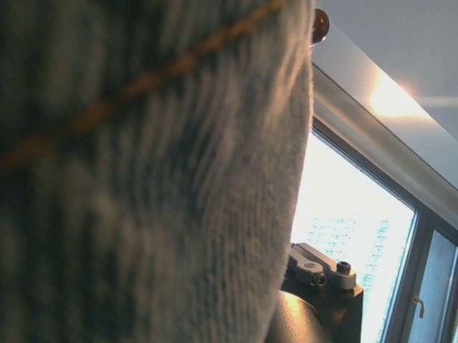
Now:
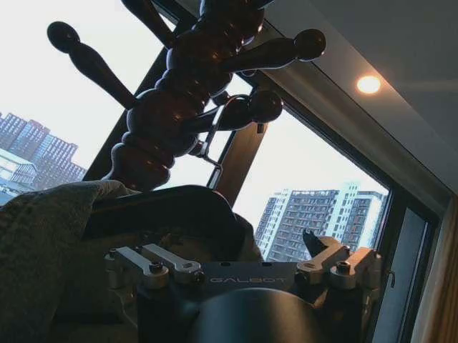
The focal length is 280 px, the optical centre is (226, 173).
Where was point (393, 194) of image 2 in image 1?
[419, 215]
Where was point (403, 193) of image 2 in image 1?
[431, 215]
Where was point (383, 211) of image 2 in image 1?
[408, 235]
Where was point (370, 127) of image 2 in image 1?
[391, 145]
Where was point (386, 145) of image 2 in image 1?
[409, 163]
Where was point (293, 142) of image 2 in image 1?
[310, 160]
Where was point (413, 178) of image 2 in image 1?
[440, 198]
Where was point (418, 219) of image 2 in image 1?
[448, 242]
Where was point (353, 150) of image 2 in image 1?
[373, 168]
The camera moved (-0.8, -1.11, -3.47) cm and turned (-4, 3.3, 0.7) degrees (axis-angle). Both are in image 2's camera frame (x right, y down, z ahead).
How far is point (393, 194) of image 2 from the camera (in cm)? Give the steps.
In image 1: (419, 215)
Lens distortion: small
Corrected for the turn = (419, 215) rotated by (4, -3.3, -0.7) degrees = (395, 192)
Shift in x = 395 - 393 = 2 px, too small to triangulate
Depth ≈ 209.8 cm
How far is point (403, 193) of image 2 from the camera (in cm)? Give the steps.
In image 1: (431, 215)
Lens distortion: small
Corrected for the turn = (431, 215) rotated by (4, -3.3, -0.7) degrees = (406, 192)
Shift in x = 406 - 403 = 3 px, too small to triangulate
Depth ≈ 212.9 cm
